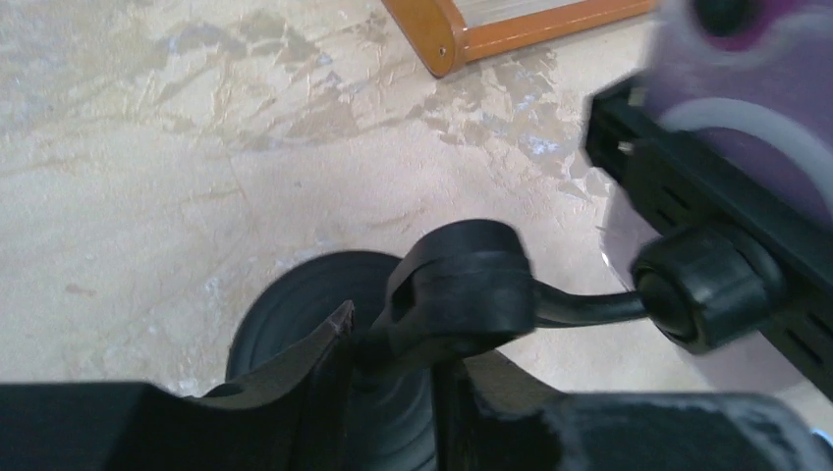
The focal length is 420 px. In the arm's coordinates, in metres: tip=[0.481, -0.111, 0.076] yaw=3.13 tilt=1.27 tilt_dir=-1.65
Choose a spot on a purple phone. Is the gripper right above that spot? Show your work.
Purple phone: at (739, 71)
Spot straight below the gripper: (378, 343)
Error right in the image ≈ 0.048 m
Error up in the image ≈ 0.024 m
Image right, in the arm's axes = (cos(yaw), sin(yaw)) = (cos(3.13), sin(3.13)) = (-1.000, 0.012)
Image up, in the arm's axes = (-sin(yaw), cos(yaw)) = (-0.012, -1.000)
Move = error right * image right + error up * image up = 0.048 * (-1.000, 0.012) + 0.024 * (-0.012, -1.000) = (-0.048, -0.023) m
New position = tip + move = (0.481, -0.111) + (-0.048, -0.023) = (0.433, -0.134) m
Length of the move = sqrt((-0.048)^2 + (-0.023)^2) = 0.053 m
Lined up (within 0.02 m)? 0.053 >= 0.02, so no
